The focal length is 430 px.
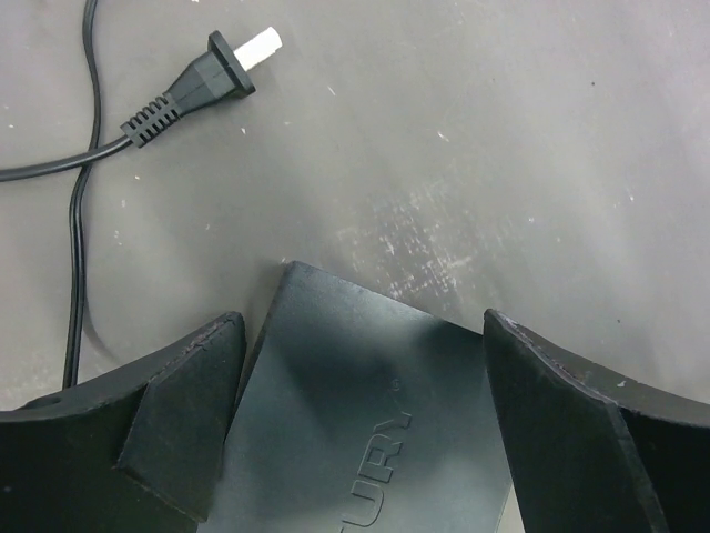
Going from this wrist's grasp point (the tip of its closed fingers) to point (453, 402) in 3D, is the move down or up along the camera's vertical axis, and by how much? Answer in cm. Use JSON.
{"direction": "down", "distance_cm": 2.6}

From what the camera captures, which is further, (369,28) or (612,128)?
(612,128)

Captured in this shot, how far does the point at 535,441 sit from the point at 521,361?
0.019 metres

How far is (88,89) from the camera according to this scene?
14.4 cm

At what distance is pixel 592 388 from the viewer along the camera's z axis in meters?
0.082

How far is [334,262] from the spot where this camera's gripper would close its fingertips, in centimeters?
2.8

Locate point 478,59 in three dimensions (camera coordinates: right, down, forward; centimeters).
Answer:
(5.0, -8.8, 18.2)

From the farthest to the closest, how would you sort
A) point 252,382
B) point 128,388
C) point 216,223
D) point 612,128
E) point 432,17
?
point 612,128 → point 432,17 → point 216,223 → point 252,382 → point 128,388

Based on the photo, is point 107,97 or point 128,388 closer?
point 128,388

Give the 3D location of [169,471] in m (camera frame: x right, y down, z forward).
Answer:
(-0.041, 0.044, 0.093)

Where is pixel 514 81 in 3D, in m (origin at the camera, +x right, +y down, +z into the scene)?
(0.066, -0.080, 0.186)

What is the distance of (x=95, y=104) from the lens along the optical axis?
14.3 cm

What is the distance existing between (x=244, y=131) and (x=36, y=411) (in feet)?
0.377

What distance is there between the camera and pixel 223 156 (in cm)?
15.5

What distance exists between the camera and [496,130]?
0.183 metres

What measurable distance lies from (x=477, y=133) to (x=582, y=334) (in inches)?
3.94

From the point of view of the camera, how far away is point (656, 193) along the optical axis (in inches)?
8.03

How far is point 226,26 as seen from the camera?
15.6 cm

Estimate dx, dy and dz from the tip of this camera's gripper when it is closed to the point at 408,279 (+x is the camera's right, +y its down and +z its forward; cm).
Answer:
(1.8, -1.4, 2.2)

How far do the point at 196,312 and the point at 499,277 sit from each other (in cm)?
12.0

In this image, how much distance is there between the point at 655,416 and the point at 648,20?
8.74 inches

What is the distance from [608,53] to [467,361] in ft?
0.531

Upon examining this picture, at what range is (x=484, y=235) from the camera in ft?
0.592

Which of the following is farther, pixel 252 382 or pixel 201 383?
pixel 252 382

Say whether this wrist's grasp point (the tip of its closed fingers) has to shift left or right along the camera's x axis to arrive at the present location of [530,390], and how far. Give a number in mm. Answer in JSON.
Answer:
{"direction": "right", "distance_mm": 40}

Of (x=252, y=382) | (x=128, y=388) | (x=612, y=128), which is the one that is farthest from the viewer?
(x=612, y=128)

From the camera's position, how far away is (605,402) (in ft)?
0.242
